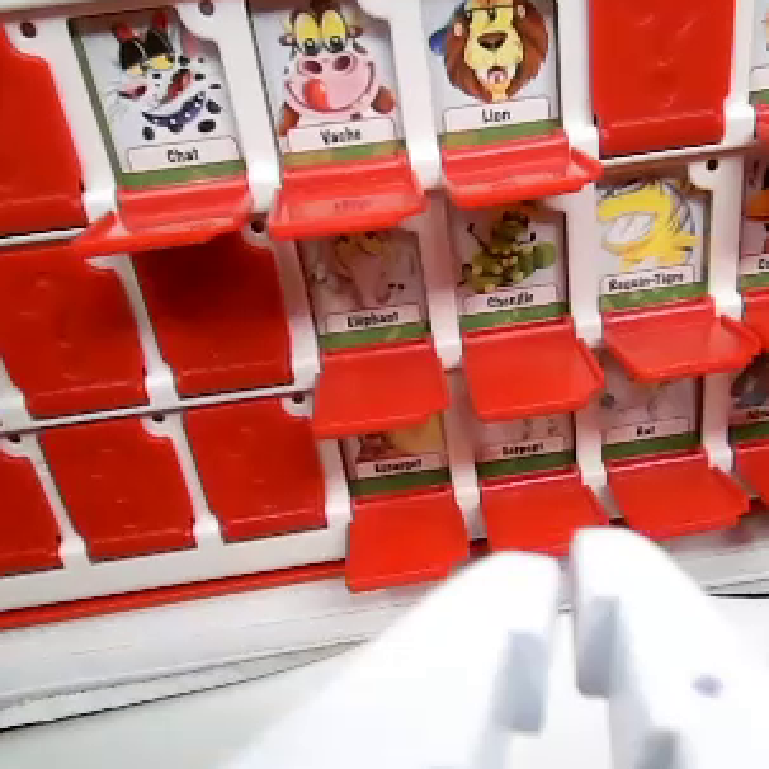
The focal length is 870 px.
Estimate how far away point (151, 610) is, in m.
0.225
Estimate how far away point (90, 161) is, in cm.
17.0
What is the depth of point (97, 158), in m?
0.170
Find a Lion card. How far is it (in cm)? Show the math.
Location: (493, 29)
Edge pixels: (430, 63), (554, 47)
Span in pixels = √((554 - 430)² + (63 - 47)²) = 125 px
Actual span ≈ 2.4 cm
Distance from the camera = focal length × actual span / span in pixels = 870 × 2.4 / 125 = 16.7 cm
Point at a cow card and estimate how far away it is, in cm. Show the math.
Location: (323, 54)
Edge pixels: (268, 85), (391, 63)
Span in pixels = √((391 - 268)² + (85 - 63)²) = 125 px
Actual span ≈ 2.4 cm
Distance from the camera = focal length × actual span / span in pixels = 870 × 2.4 / 125 = 16.7 cm
